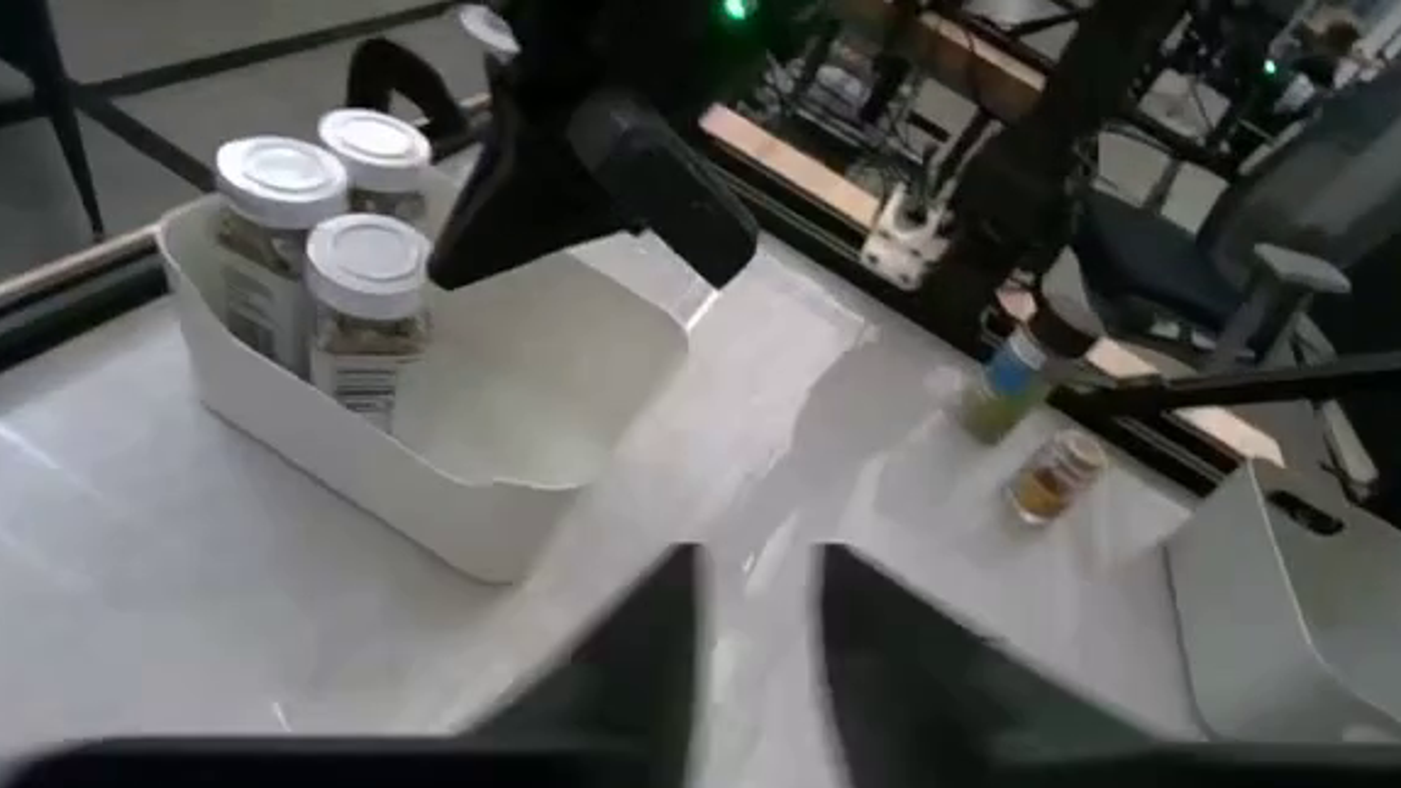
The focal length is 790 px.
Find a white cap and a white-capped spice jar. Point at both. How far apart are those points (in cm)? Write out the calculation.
White cap: at (364, 276), depth ≈ 27.9 cm
White-capped spice jar: at (279, 174), depth ≈ 28.8 cm
Difference in the image plane ≈ 5.4 cm
Depth difference = 28.8 − 27.9 = 0.9 cm
Straight-line distance = √(difference in the image plane² + depth difference²) = √(5.4² + 0.9²) = 5.5 cm
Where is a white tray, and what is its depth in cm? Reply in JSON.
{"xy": [555, 354], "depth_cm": 40.4}
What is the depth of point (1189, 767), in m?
0.037
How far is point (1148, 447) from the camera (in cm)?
61.6
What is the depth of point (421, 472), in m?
0.299
